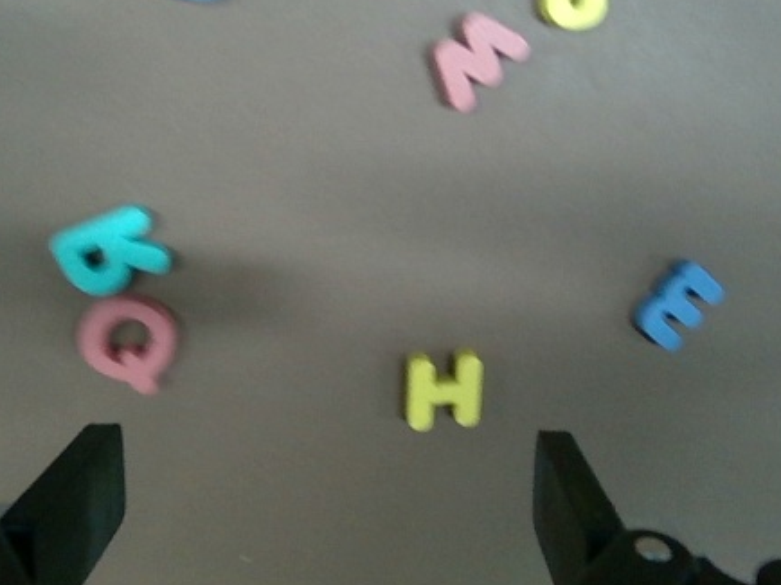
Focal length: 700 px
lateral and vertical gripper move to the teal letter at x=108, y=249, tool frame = left: 0.083 meters and up: 0.038 meters
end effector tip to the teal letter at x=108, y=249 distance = 0.124 meters
